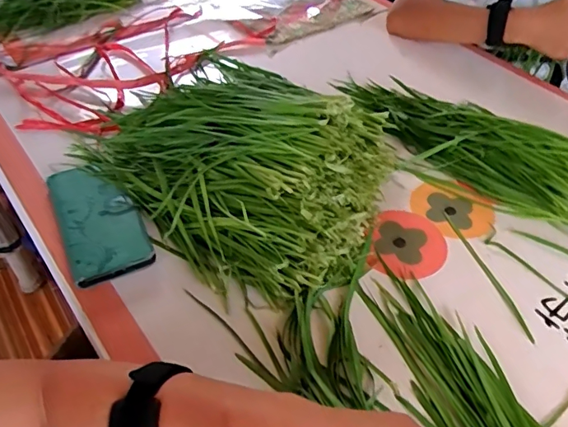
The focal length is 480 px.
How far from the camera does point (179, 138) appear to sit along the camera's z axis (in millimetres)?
508

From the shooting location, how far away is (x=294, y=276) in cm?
44.4

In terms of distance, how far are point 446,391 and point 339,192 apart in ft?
0.666

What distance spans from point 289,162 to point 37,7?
574 millimetres

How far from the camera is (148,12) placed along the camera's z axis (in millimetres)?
809

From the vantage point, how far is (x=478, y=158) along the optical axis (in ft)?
1.937

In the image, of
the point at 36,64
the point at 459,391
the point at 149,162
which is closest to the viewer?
the point at 459,391

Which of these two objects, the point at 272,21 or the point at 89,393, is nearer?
the point at 89,393

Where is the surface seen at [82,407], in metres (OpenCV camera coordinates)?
(-0.142, 0.137, 0.338)

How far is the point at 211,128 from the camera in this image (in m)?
0.504

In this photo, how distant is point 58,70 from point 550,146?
0.656 m

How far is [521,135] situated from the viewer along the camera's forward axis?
0.572 metres

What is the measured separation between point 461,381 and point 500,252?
0.175 m

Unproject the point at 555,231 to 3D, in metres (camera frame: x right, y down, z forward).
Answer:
(0.308, 0.020, 0.545)

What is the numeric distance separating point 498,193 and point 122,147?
1.471 feet

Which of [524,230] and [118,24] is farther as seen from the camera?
[118,24]

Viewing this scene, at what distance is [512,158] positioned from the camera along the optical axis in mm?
576

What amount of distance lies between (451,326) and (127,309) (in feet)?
0.993

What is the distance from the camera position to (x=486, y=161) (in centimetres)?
58.8

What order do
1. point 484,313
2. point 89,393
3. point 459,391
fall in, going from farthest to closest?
point 484,313, point 459,391, point 89,393

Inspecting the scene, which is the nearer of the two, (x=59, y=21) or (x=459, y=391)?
(x=459, y=391)

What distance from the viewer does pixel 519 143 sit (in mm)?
572

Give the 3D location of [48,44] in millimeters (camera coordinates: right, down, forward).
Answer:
(-360, -257, 732)
